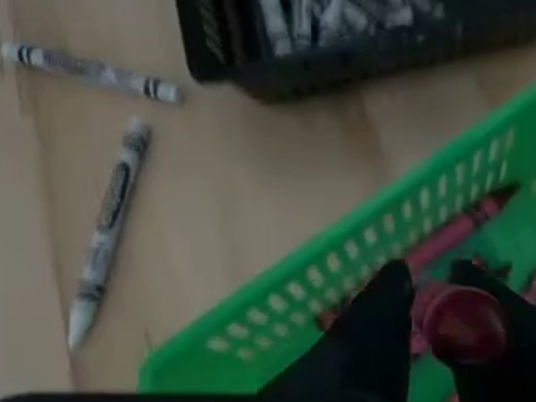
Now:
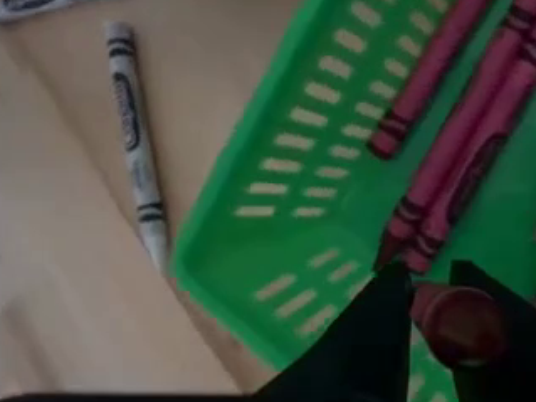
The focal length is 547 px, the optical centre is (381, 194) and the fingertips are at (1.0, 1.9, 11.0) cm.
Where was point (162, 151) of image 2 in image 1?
[127, 243]
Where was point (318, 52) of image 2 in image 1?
[330, 251]
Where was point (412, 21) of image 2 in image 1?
[392, 246]
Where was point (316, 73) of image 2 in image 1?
[320, 263]
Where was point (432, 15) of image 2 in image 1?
[404, 246]
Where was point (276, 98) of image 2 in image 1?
[289, 273]
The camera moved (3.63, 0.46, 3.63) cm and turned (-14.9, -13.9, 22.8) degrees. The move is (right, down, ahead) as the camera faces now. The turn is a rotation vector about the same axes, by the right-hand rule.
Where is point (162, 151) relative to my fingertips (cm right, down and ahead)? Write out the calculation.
In image 1: (127, 243)
Lens distortion: small
Corrected for the turn = (127, 243) rotated by (14.9, 13.9, -22.8) degrees = (282, 167)
Disparity in x = 282 − 162 = 120 px
Pixels from centre = 282 − 381 = -99 px
Depth = (focal length × move right − pixels from centre × move ahead) / disparity = (547 × 3.63 − (-99) × 3.63) / 120 = (1985.61 − (-359.37)) / 120 = 2344.98 / 120 = 19.5 cm
Right of the camera = (x − centre x) × depth / focal length = (162 − 381) × 19.5 / 547 = -7.8 cm
Down from the camera = (y − centre y) × depth / focal length = (151 − 194) × 19.5 / 547 = -1.5 cm
From the fingertips = (right, down, depth) − fingertips = (-7.8, -1.5, 19.5) − (1.0, 1.9, 11.0) = (-8.8, -3.4, 8.5) cm
Between the fingers? no
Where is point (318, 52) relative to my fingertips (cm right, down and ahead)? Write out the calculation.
In image 1: (330, 251)
Lens distortion: small
Corrected for the turn = (330, 251) rotated by (14.9, 13.9, -22.8) degrees = (459, 100)
Disparity in x = 459 − 318 = 141 px
Pixels from centre = 459 − 381 = 78 px
Depth = (focal length × move right − pixels from centre × move ahead) / disparity = (547 × 3.63 − 78 × 3.63) / 141 = (1985.61 − 283.14) / 141 = 1702.47 / 141 = 12.1 cm
Right of the camera = (x − centre x) × depth / focal length = (318 − 381) × 12.1 / 547 = -1.4 cm
Down from the camera = (y − centre y) × depth / focal length = (52 − 194) × 12.1 / 547 = -3.1 cm
From the fingertips = (right, down, depth) − fingertips = (-1.4, -3.1, 12.1) − (1.0, 1.9, 11.0) = (-2.4, -5.0, 1.1) cm
Between the fingers? no
